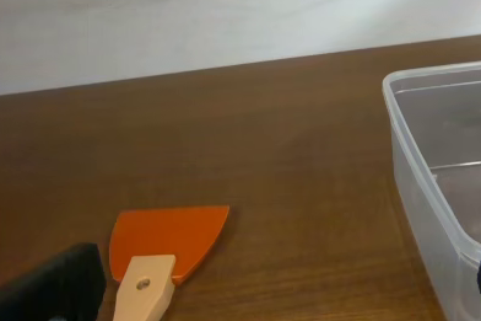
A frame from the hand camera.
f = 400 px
- side-to-side offset of the scraper from fingertips
- It's 103 millimetres left.
- Say whether I should move up or down, in my camera's view, to point at the screwed cream handle.
- I'd say down.
- how much further forward from fingertips to the scraper
- 169 millimetres ahead.
- The screwed cream handle — left of the gripper or not?
- Yes
- How far is the screwed cream handle beyond where the jaws currently end, along the gripper axis?
- About 117 millimetres along the axis.
